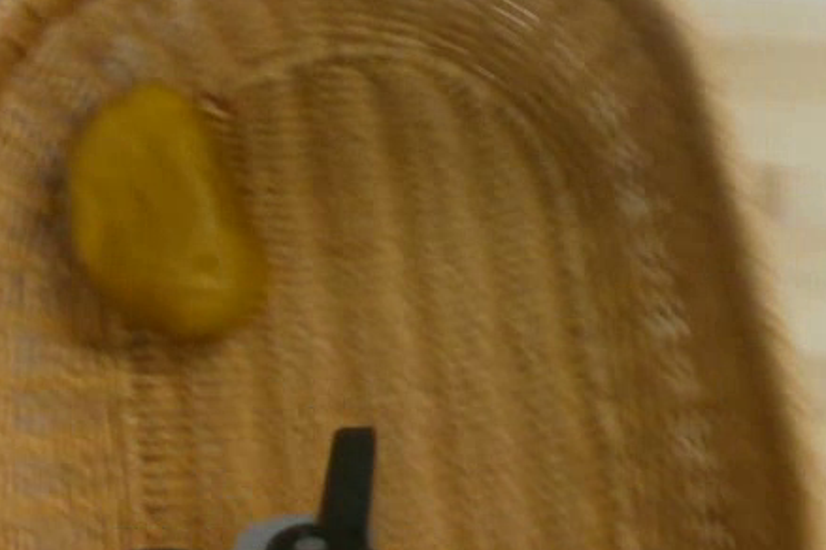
Before I pick it up, is the yellow fruit wider than 1.2in?
1) No
2) Yes
2)

I need the length of the yellow fruit.
1) 9.8in
2) 6.9in
3) 3.4in
4) 4.8in
3)

Need depth of the yellow fruit from the camera.
1) 24.3in
2) 14.5in
2)

